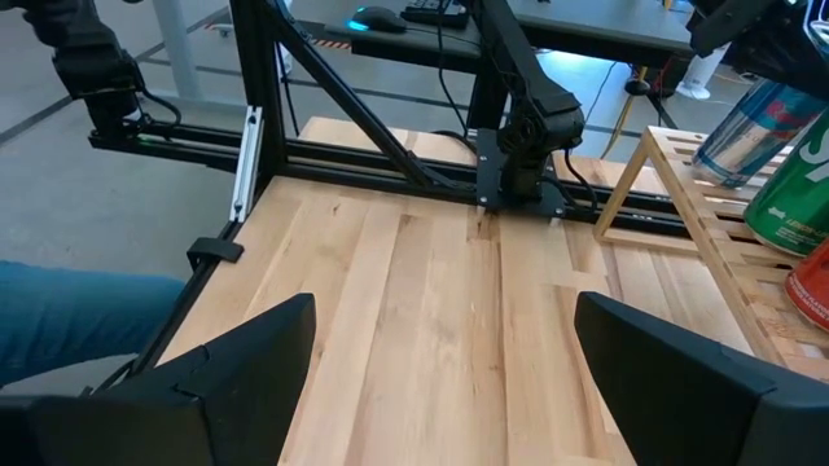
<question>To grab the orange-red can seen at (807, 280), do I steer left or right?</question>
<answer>For the orange-red can seen at (807, 280), it's right.</answer>
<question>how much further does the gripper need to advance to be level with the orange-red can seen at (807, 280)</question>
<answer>Still 156 millimetres.</answer>
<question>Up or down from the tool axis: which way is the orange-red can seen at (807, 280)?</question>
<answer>Move down.</answer>
